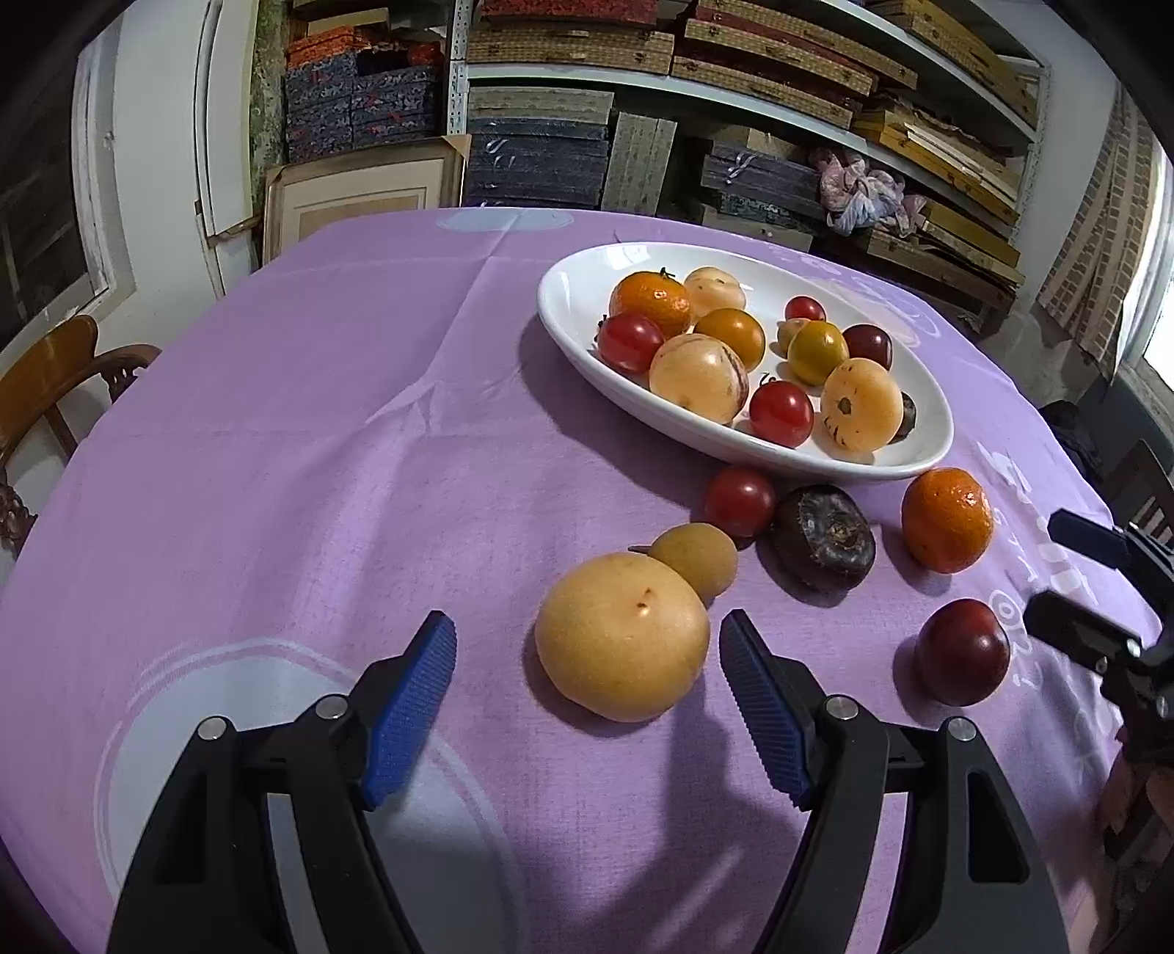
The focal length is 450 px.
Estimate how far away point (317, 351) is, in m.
0.235
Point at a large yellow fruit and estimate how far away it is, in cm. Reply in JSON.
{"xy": [622, 636], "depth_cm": 10.1}
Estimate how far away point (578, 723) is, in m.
0.119
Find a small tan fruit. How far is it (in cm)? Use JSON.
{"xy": [695, 559], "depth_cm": 13.4}
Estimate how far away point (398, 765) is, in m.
0.067
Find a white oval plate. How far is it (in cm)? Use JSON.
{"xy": [931, 440], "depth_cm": 19.1}
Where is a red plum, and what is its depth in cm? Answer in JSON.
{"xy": [963, 650], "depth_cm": 10.8}
